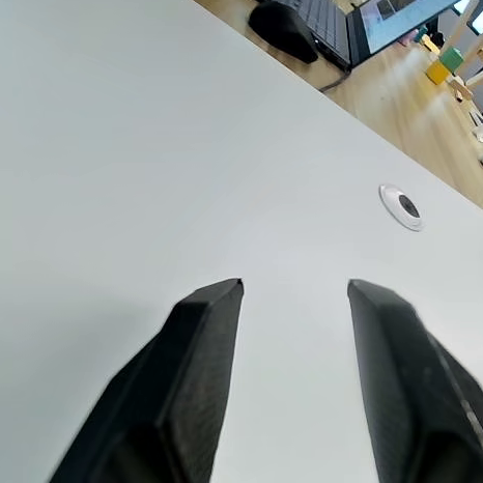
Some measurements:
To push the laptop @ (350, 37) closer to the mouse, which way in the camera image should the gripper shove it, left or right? Left
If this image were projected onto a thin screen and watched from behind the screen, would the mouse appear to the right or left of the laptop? Right
